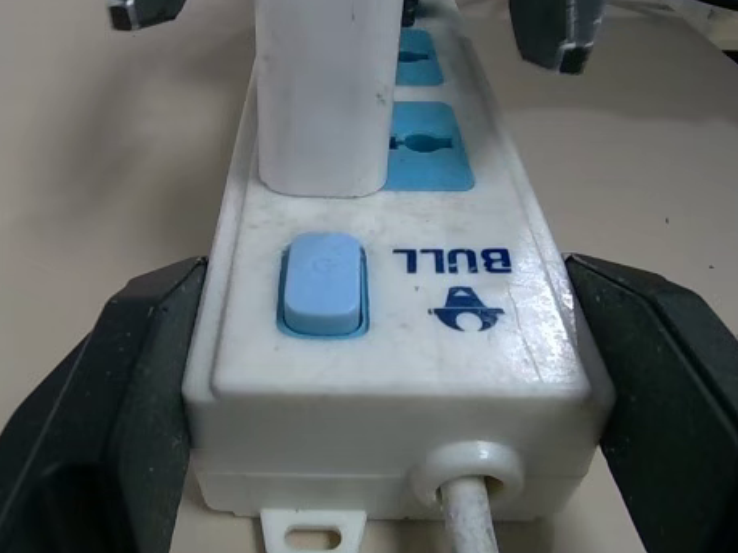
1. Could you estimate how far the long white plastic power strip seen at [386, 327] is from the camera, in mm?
89
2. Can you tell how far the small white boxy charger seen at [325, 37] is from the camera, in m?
0.092
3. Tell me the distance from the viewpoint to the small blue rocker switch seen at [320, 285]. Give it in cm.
9.0
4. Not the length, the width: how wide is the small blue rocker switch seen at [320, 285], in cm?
1.3
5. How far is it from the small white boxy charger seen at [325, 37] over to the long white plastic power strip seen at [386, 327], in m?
0.043
